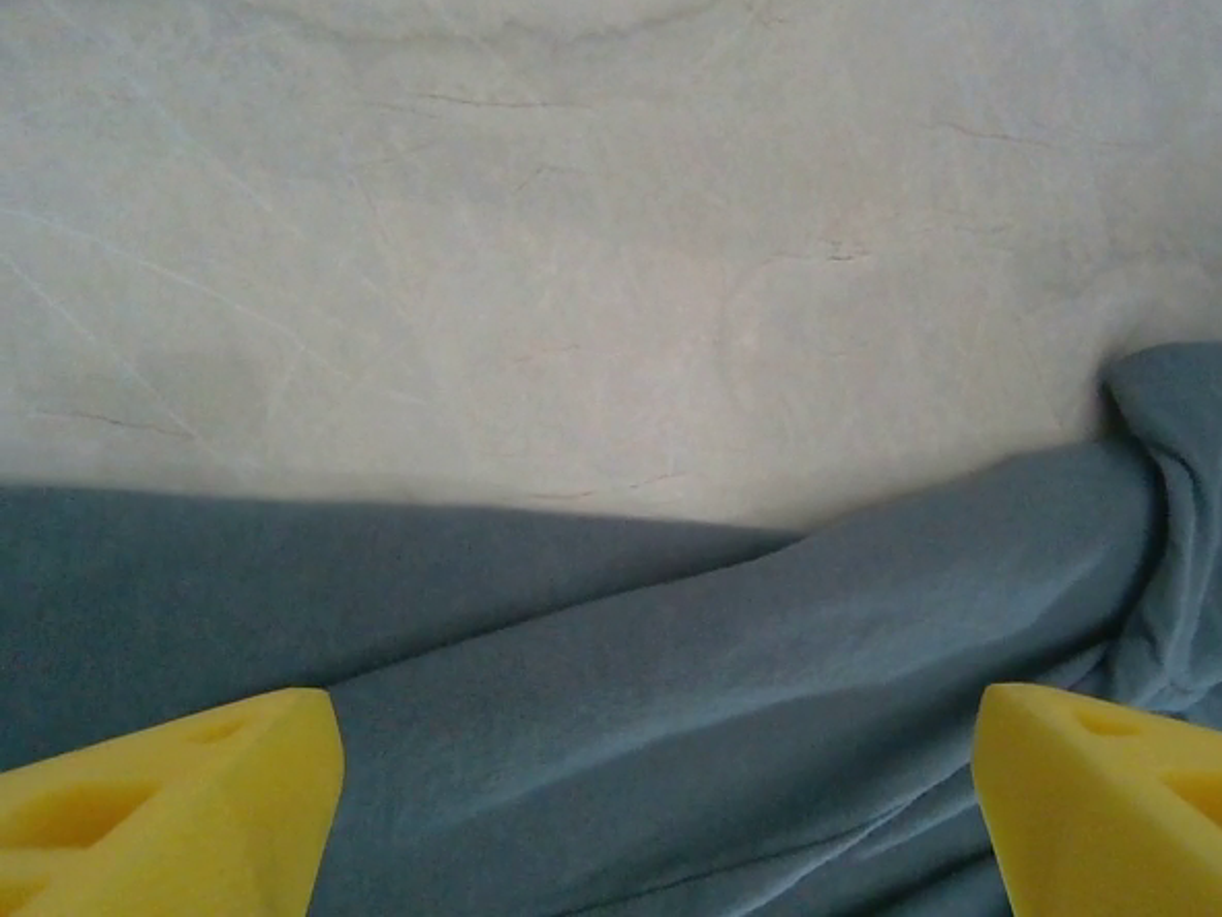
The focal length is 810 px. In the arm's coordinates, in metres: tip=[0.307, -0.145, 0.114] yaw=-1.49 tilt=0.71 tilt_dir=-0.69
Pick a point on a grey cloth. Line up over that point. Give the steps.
Grey cloth: pixel (735, 736)
Where the gripper would land: (431, 606)
Error right in the image ≈ 0.073 m
Error up in the image ≈ -0.038 m
Image right, in the arm's axes = (cos(yaw), sin(yaw)) = (cos(-1.49), sin(-1.49)) = (0.081, -0.997)
Image up, in the arm's axes = (-sin(yaw), cos(yaw)) = (0.997, 0.081)
Move = error right × image right + error up × image up = 0.073 × (0.081, -0.997) + (-0.038) × (0.997, 0.081) = (-0.032, -0.076) m
Target = tip + move = (0.307, -0.145) + (-0.032, -0.076) = (0.275, -0.221) m
Distance to move = √((-0.032)² + (-0.076)²) = 0.082 m
Lined up before moving (within 0.02 m)? 0.082 ≥ 0.02, so no
